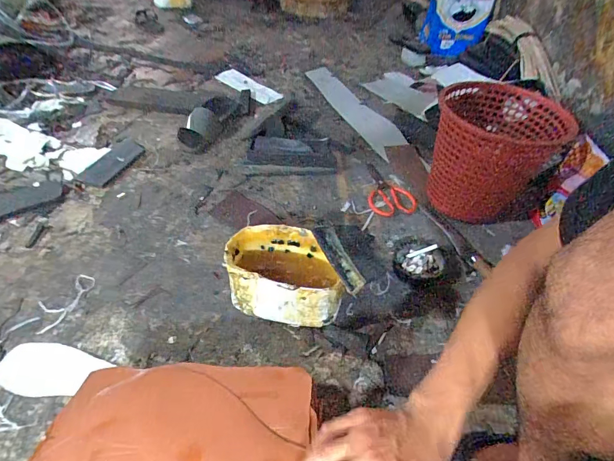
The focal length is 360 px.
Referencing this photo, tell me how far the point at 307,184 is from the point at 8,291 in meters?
0.643

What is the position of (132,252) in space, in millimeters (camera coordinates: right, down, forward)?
(-357, 45, 747)

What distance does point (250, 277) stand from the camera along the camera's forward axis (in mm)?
556

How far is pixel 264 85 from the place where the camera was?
1.281m

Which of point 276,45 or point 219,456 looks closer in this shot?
point 219,456

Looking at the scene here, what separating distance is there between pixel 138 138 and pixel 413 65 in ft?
3.164

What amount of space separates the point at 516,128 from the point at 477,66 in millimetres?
557

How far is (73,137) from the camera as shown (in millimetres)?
1038

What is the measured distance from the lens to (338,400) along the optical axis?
1.844ft

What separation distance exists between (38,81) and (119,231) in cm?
82.0

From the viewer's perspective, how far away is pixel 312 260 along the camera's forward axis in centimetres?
66.8

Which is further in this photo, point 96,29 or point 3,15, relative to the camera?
point 96,29

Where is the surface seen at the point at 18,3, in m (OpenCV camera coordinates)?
(-1.172, -0.923, 1.480)

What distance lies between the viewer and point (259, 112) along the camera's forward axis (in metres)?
1.118

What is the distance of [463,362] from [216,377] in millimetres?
290

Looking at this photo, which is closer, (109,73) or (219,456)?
(219,456)

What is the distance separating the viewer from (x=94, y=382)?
45.7cm

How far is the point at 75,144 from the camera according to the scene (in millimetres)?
1012

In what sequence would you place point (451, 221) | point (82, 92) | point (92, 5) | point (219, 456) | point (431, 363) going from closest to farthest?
point (219, 456) → point (431, 363) → point (451, 221) → point (82, 92) → point (92, 5)

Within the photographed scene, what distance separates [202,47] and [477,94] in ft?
4.399

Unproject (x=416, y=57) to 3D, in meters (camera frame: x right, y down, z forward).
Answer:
(0.403, -0.633, 1.337)

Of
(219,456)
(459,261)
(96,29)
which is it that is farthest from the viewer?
(96,29)

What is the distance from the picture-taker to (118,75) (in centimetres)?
135.2
